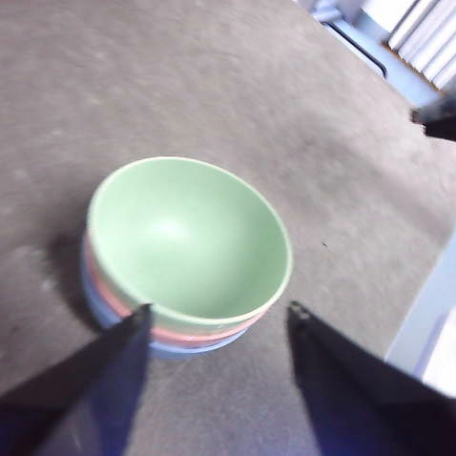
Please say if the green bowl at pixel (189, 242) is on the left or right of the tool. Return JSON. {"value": "left"}
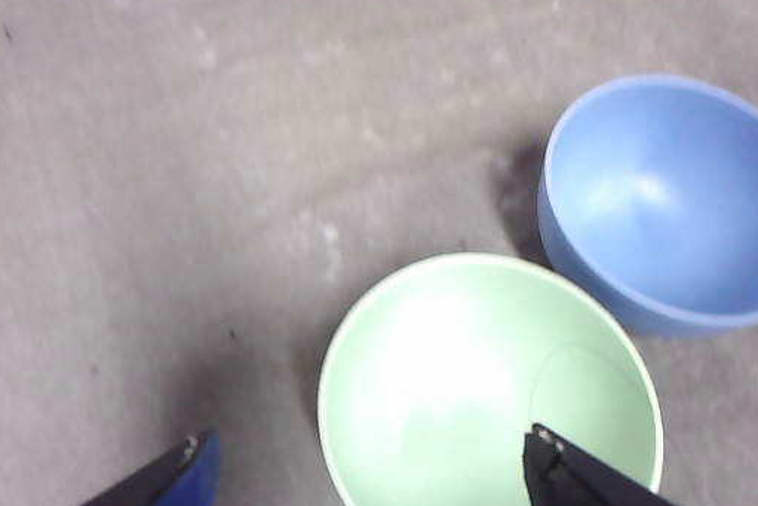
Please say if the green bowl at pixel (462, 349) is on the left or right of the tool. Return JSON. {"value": "right"}
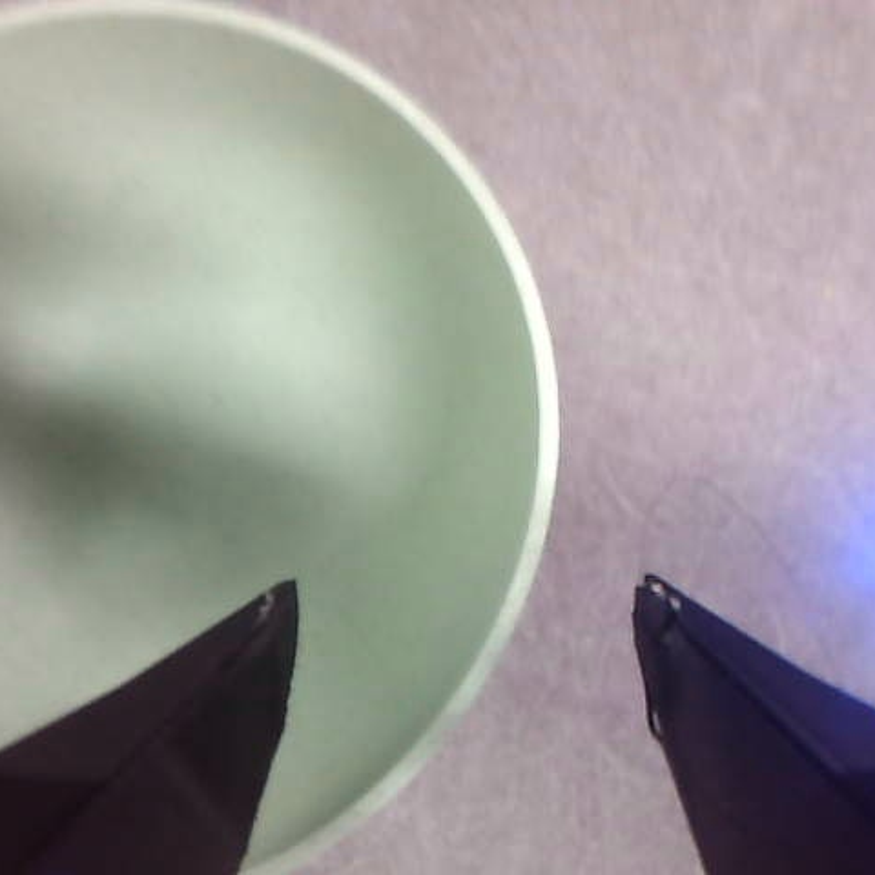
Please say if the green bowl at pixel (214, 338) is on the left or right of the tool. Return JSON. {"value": "left"}
